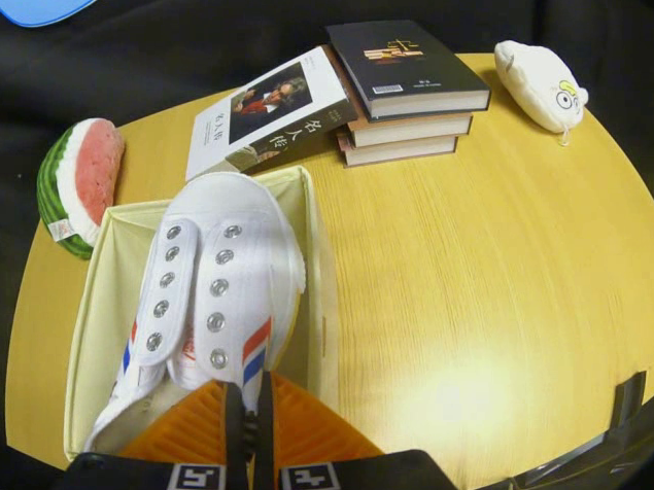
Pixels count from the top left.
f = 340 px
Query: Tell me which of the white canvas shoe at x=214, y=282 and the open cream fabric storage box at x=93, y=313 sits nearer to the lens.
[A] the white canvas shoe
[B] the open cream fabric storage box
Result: [A] the white canvas shoe
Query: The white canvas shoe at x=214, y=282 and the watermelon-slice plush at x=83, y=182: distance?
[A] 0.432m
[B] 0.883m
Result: [A] 0.432m
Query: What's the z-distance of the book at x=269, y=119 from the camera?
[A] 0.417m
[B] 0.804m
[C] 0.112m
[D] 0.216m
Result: [A] 0.417m
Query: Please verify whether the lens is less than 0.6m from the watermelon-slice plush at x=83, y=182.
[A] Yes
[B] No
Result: [A] Yes
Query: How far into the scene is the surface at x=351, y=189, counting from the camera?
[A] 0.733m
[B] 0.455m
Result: [B] 0.455m
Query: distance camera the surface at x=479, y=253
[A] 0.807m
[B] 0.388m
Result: [B] 0.388m
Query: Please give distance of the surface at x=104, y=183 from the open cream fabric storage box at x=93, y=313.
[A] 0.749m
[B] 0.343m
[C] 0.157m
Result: [B] 0.343m
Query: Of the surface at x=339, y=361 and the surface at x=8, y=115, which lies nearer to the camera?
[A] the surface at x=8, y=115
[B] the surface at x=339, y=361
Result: [B] the surface at x=339, y=361
